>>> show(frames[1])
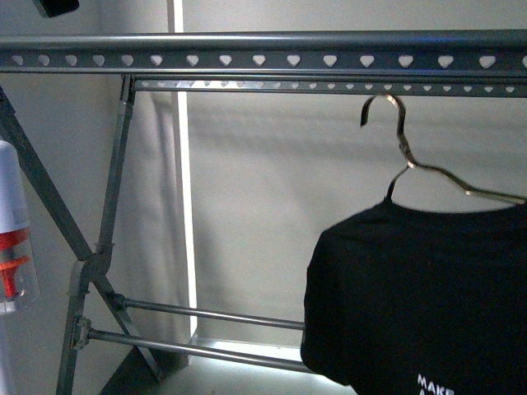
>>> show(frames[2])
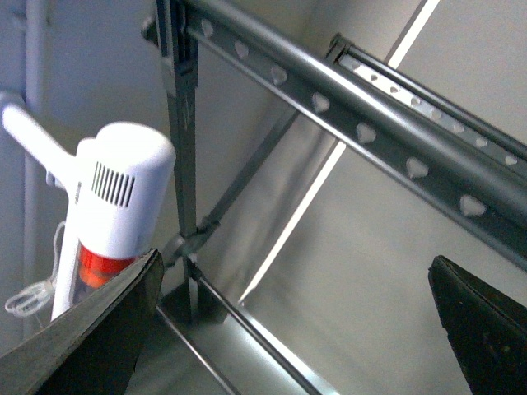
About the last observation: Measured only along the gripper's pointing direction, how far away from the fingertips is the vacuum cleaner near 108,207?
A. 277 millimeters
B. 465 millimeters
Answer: A
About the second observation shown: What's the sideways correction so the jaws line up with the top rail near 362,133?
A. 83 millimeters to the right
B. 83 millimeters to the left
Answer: A
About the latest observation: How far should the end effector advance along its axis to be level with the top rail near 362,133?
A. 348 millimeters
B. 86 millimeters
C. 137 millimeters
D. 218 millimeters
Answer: D
